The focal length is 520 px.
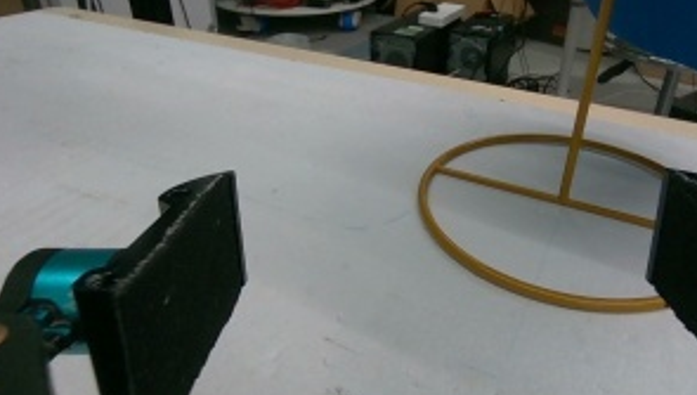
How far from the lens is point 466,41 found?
65.73 inches

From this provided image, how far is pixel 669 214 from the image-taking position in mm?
91

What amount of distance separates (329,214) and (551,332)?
124 mm

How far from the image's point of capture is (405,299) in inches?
8.52

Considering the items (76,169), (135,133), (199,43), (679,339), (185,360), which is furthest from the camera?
(199,43)

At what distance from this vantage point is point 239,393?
0.597 ft

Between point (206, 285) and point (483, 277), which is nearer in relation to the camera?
point (206, 285)

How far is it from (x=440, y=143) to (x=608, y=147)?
0.352ft

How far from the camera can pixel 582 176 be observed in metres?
0.29

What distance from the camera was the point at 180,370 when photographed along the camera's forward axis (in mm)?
78

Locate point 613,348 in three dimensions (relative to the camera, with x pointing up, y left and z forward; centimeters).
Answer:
(-5.8, -10.1, 18.9)

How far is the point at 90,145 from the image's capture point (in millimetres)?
344

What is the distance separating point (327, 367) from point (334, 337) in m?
0.01

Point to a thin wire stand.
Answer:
(565, 195)

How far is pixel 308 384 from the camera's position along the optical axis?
18.3 cm

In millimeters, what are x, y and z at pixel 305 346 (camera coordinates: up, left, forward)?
(-56, 15, 197)

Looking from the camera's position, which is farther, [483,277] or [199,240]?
[483,277]

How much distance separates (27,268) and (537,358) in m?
0.17
